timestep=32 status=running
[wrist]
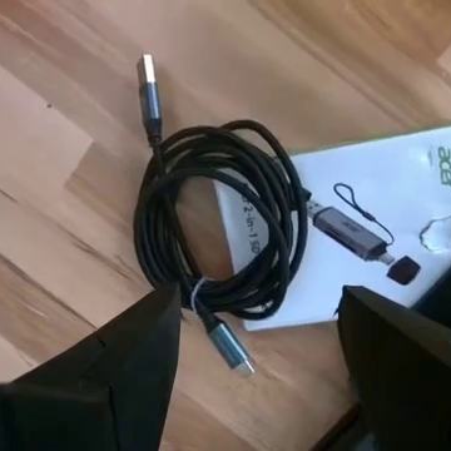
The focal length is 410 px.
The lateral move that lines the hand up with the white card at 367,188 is 55 millimetres right.
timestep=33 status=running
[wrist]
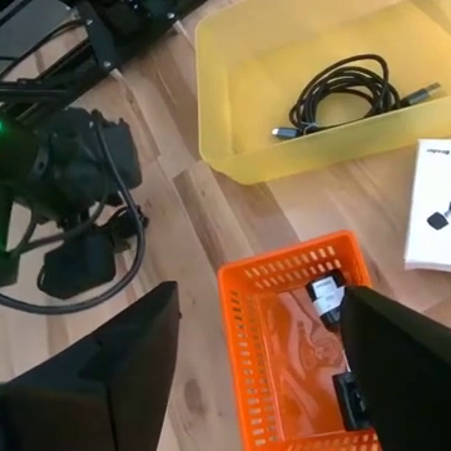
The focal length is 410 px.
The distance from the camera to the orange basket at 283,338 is 341 millimetres.
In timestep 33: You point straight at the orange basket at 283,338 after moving 37 millimetres right and 150 millimetres down.
